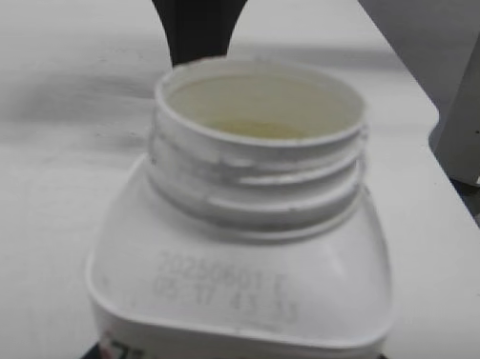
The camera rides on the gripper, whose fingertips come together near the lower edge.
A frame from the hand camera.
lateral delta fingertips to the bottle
0.6 centimeters left

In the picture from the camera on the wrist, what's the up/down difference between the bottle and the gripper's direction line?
2.9 centimeters up

